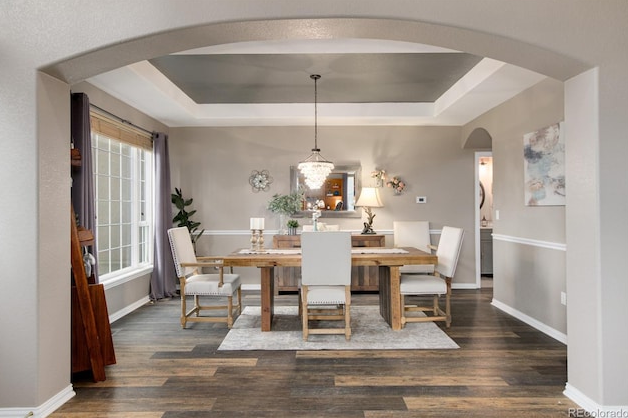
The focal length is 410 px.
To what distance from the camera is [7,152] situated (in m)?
2.38

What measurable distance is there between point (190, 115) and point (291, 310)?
287cm

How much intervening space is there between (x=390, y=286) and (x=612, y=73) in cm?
248

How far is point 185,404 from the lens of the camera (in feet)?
8.26

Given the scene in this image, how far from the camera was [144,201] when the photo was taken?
17.7ft

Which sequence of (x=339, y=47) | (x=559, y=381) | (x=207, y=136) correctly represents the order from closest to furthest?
(x=559, y=381), (x=339, y=47), (x=207, y=136)

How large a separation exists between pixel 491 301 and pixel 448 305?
1.42m

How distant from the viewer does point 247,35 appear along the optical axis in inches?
101

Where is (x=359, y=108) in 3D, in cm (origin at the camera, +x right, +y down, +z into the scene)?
(63, -139, 562)

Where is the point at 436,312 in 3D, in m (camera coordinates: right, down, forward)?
(1.27, 1.07, 4.21)

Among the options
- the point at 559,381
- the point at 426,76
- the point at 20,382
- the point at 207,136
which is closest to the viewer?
the point at 20,382

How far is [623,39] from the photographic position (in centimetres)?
240

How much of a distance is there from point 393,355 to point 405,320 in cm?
69

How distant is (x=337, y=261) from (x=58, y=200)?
216 centimetres

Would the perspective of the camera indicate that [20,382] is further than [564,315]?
No

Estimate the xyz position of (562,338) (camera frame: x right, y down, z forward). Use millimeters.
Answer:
(2208, 1150, 3618)

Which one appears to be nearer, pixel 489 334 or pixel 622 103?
pixel 622 103

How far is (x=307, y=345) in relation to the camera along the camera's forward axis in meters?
3.54

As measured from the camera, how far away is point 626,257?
238 cm

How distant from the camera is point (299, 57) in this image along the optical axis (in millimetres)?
3887

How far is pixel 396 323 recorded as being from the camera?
3.96m

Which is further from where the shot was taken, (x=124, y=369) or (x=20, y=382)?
(x=124, y=369)

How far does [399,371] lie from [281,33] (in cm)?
247
